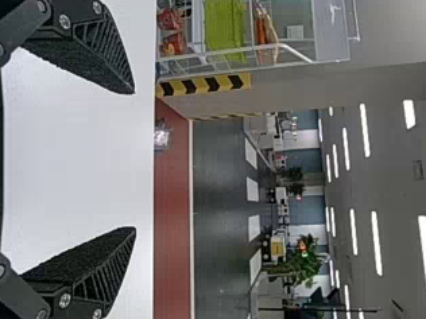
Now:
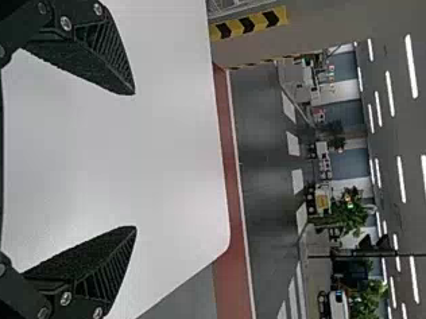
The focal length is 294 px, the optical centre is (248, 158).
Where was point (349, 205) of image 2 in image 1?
[304, 254]
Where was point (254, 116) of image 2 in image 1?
[214, 163]
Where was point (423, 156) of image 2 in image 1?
[374, 213]
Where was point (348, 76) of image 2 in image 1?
[310, 125]
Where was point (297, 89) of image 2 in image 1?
[260, 136]
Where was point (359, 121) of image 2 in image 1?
[318, 169]
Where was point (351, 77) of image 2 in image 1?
[312, 127]
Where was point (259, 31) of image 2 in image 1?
[223, 91]
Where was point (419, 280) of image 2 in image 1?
out of view
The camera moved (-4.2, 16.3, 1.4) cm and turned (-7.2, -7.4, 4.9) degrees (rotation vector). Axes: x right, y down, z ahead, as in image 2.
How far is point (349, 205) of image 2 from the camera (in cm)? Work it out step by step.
Match in image 1: (304, 254)
Lens distortion: small
Without the rotation = (304, 254) rotated by (7.2, 7.4, -4.9) degrees = (349, 210)
Shift in y = 210 - 205 = 5 px, too small to triangulate
Estimated depth ~ 889.6 cm
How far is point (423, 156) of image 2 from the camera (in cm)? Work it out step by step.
Match in image 1: (374, 213)
Lens distortion: small
Without the rotation = (374, 213) rotated by (7.2, 7.4, -4.9) degrees = (423, 165)
Shift in y = 165 - 156 = 9 px, too small to triangulate
Estimated depth ~ 584.8 cm
